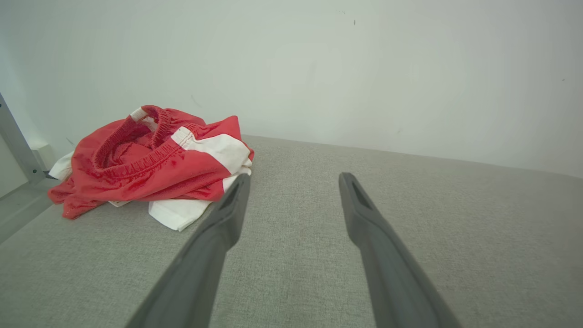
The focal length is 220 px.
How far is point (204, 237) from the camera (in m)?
0.074
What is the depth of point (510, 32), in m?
0.487
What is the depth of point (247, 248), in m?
0.240
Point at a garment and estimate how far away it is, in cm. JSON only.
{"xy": [155, 159], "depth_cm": 26.9}
